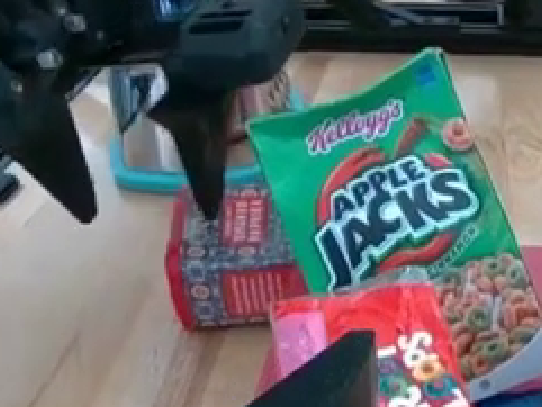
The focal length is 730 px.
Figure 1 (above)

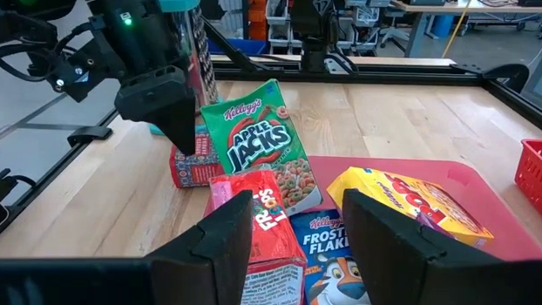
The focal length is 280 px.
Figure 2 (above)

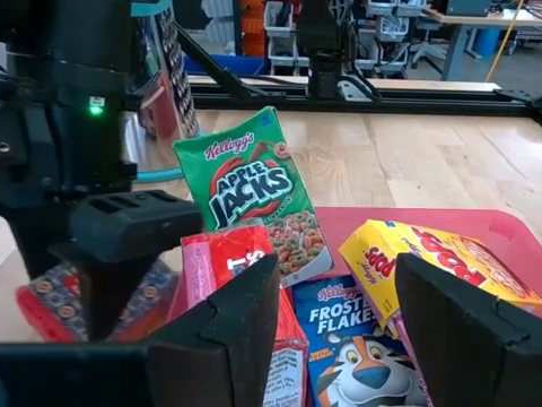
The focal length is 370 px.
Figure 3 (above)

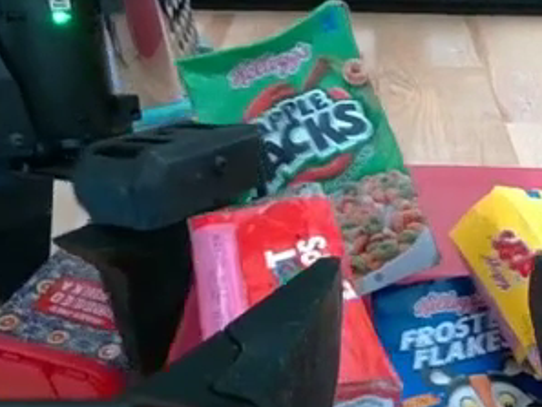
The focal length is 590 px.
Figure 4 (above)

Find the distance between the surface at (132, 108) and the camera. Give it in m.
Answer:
Depth: 0.234 m.
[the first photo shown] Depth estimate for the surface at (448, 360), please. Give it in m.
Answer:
Maybe 0.159 m.
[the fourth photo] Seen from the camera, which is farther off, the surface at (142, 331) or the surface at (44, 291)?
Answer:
The surface at (44, 291) lies farther out.
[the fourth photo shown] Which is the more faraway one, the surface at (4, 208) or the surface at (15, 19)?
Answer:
The surface at (4, 208).
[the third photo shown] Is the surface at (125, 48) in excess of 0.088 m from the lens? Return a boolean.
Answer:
true
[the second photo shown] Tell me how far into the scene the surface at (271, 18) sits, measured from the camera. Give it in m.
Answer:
Looks like 1.971 m.
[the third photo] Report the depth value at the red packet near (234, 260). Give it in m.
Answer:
0.166 m.
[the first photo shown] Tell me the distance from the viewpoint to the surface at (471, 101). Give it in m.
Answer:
Estimated at 0.528 m.
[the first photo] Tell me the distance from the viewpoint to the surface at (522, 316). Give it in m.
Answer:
0.236 m.
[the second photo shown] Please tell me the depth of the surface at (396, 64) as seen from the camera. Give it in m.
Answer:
Close to 0.657 m.
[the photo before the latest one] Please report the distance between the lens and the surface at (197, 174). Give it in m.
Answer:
Around 0.250 m.
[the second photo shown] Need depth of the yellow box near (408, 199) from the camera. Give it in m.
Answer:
It's 0.232 m away.
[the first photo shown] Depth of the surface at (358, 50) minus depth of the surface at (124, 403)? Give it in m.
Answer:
About 0.294 m further away.
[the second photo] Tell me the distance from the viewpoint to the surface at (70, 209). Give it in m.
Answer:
Around 0.317 m.
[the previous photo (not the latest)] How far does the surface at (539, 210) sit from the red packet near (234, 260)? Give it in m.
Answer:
Around 0.392 m.
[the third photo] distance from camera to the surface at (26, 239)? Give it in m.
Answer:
0.219 m.
